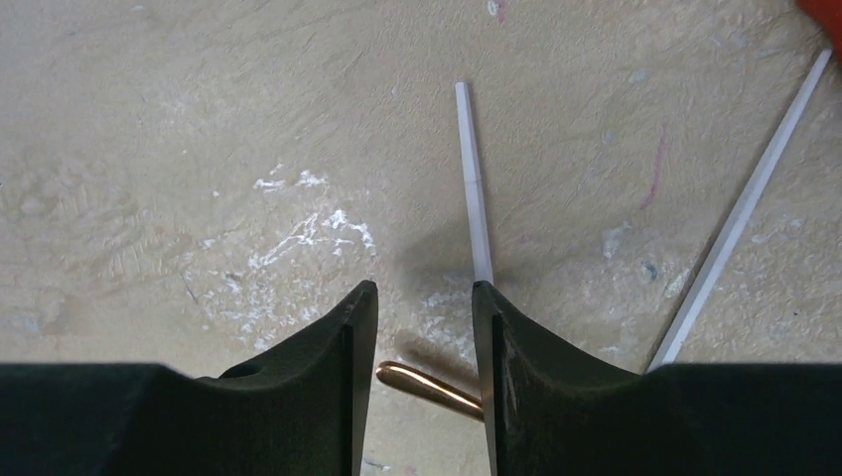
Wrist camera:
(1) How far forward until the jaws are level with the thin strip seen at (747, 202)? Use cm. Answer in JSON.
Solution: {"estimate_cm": 1.0}
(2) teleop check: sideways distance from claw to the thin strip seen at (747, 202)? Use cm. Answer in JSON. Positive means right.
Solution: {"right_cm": 9.9}
